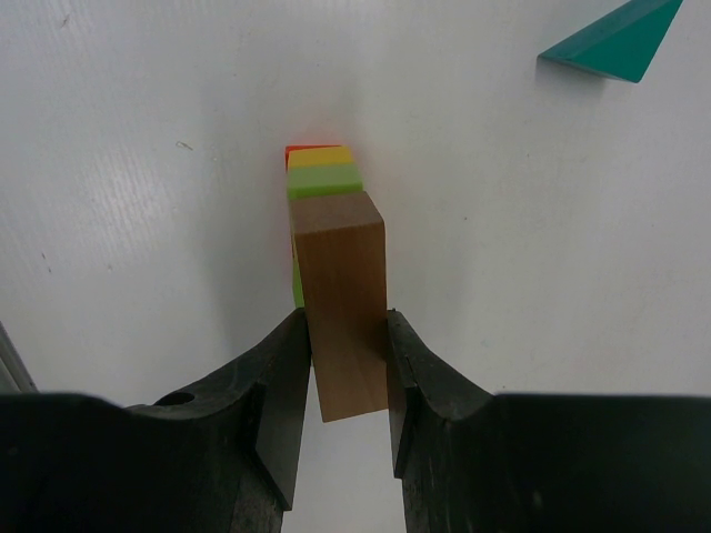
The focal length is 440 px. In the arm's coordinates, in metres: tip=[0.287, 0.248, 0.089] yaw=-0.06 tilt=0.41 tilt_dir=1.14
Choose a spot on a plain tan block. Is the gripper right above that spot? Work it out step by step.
Plain tan block: pixel (341, 298)
Spot straight below the gripper: (348, 319)
Offset right in the image: about -0.003 m
Offset up in the image: about 0.018 m
Image right, in the arm's axes = (cos(yaw), sin(yaw)) = (cos(-0.06), sin(-0.06)) = (0.998, -0.060)
Image up, in the arm's axes = (-sin(yaw), cos(yaw)) = (0.060, 0.998)
Move = offset right * image right + offset up * image up = -0.003 * (0.998, -0.060) + 0.018 * (0.060, 0.998) = (-0.002, 0.018) m
New position = tip + move = (0.287, 0.248) + (-0.002, 0.018) = (0.285, 0.266) m
Length of the move = sqrt((-0.002)^2 + 0.018^2) = 0.018 m
Lined up (within 0.02 m)? 0.018 < 0.02, so yes
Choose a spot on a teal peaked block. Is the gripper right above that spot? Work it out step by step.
Teal peaked block: pixel (613, 43)
Spot straight below the gripper: (348, 319)
Offset right in the image: about 0.109 m
Offset up in the image: about 0.084 m
Image right, in the arm's axes = (cos(yaw), sin(yaw)) = (cos(-0.06), sin(-0.06)) = (0.998, -0.060)
Image up, in the arm's axes = (-sin(yaw), cos(yaw)) = (0.060, 0.998)
Move = offset right * image right + offset up * image up = 0.109 * (0.998, -0.060) + 0.084 * (0.060, 0.998) = (0.114, 0.077) m
New position = tip + move = (0.287, 0.248) + (0.114, 0.077) = (0.401, 0.325) m
Length of the move = sqrt(0.114^2 + 0.077^2) = 0.138 m
Lined up (within 0.02 m)? 0.138 >= 0.02, so no
